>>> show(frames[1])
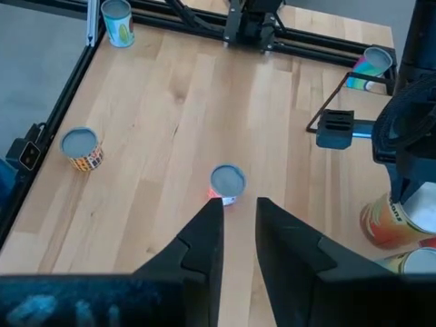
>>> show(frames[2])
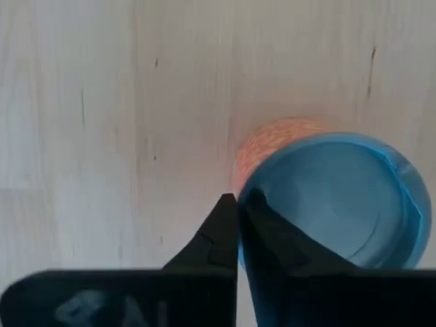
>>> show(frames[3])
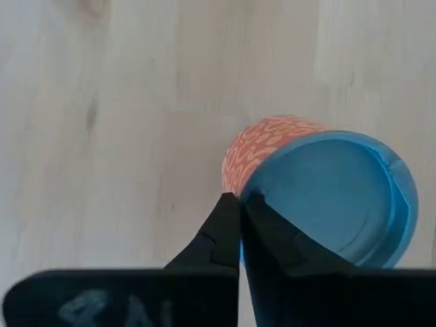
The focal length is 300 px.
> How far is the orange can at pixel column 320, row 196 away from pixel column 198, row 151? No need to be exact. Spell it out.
ninety-three millimetres
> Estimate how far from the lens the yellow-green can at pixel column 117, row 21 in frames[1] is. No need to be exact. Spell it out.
six hundred thirty-four millimetres
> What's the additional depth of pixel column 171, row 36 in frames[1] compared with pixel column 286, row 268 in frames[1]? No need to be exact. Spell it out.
six hundred sixty millimetres
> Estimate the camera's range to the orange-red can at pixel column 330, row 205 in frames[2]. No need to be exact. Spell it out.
one hundred nineteen millimetres
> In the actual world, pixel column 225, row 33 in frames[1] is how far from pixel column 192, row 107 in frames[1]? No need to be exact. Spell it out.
two hundred thirty-two millimetres
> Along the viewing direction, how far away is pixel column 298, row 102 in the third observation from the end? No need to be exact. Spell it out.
six hundred ninety-four millimetres
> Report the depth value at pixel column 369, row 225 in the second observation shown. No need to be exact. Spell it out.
one hundred twenty-one millimetres
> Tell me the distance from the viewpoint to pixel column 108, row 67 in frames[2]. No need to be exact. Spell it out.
one hundred twenty millimetres
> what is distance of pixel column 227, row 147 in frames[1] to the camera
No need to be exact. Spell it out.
six hundred sixteen millimetres
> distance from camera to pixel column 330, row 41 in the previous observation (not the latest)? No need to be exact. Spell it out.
one hundred eighteen millimetres
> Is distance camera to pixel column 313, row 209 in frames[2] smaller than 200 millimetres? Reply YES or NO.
YES
